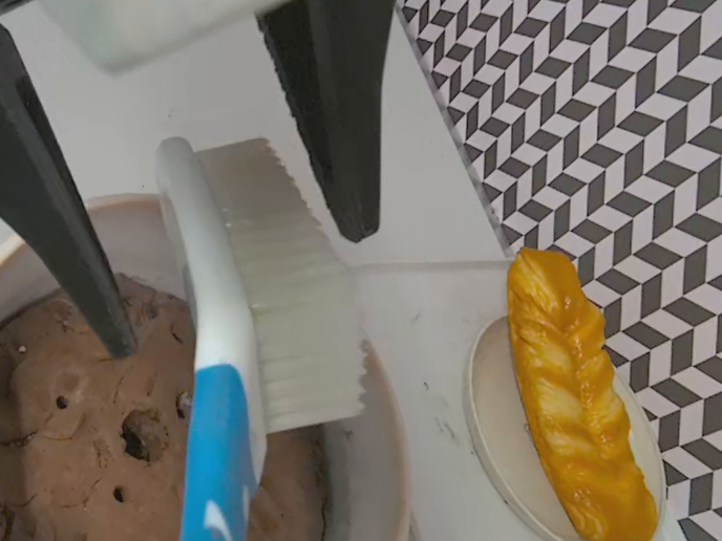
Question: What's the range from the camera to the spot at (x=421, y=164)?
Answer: 74.8 cm

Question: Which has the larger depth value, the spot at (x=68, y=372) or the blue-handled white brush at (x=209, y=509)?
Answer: the spot at (x=68, y=372)

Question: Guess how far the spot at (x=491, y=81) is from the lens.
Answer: 76.1 cm

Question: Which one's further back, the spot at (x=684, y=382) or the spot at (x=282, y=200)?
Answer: the spot at (x=684, y=382)

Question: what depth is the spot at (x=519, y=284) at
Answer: 65.7 cm

